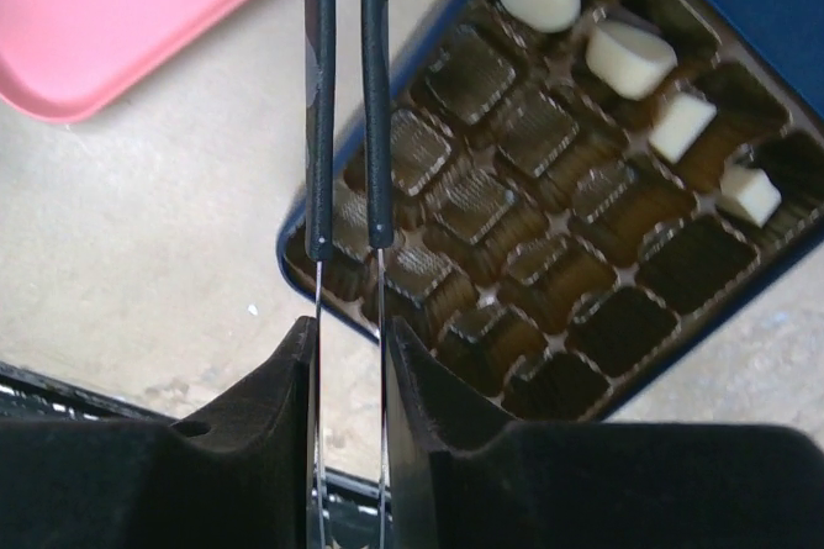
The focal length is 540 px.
What lateral offset do the fingertips have to make up to be aligned with the pink tray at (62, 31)? In m, please. Digits only. Positive means right.
Answer:
-0.134
Say the depth of the pink tray. In m, please. Digits only.
Answer:
0.243
